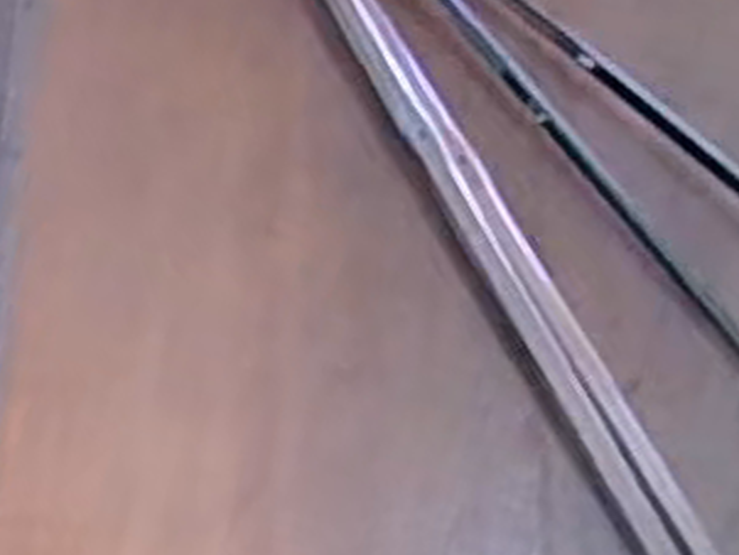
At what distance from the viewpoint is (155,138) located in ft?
0.87

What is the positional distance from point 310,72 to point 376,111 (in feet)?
0.05

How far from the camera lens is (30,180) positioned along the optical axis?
0.857ft

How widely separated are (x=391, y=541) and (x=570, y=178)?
67 mm

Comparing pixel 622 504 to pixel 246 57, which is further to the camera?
pixel 246 57

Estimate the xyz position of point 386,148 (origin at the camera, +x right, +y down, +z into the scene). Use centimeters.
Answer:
(0.3, -2.1, 26.2)

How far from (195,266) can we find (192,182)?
0.048 ft

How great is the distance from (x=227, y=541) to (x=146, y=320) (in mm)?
38

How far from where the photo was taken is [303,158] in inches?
10.34

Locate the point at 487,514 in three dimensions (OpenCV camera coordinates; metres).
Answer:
(0.017, 0.034, 0.235)

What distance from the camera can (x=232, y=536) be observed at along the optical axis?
232 millimetres

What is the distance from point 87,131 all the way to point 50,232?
1.9 cm

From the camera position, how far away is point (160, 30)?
273mm

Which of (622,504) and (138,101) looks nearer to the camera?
(622,504)

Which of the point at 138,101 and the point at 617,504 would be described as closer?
the point at 617,504

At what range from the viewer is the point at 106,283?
9.97 inches

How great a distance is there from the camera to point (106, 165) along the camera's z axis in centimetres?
26.3

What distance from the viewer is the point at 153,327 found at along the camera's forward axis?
24.9cm

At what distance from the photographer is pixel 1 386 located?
9.60 inches

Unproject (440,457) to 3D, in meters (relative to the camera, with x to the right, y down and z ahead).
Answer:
(0.010, 0.026, 0.239)
